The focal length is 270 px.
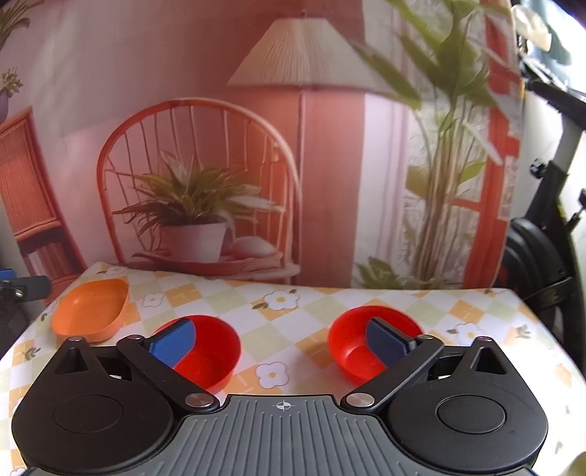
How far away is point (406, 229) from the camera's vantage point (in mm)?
513

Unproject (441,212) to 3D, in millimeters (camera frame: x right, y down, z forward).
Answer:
(329, -88, 486)

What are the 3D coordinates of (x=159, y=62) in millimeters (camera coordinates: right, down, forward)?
(-200, -319, 334)

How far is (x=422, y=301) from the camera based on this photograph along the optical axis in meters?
0.404

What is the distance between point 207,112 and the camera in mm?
394

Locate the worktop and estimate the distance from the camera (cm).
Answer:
(304, 311), 40.2 cm

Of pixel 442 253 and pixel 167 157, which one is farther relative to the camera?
pixel 442 253

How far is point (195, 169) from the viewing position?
18.00 inches

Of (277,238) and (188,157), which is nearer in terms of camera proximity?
(188,157)

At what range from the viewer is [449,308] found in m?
0.380

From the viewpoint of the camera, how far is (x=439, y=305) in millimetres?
390

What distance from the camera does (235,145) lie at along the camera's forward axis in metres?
0.434

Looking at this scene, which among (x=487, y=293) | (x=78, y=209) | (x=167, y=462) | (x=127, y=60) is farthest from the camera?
(x=78, y=209)

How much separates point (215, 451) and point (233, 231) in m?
0.509

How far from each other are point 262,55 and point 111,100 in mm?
275

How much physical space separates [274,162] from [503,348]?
48.0cm

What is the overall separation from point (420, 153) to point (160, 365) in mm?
520

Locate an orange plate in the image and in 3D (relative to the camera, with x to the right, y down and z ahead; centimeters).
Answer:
(92,311), at (-33.2, 9.9, 39.0)

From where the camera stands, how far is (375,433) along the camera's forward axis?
0.045 metres
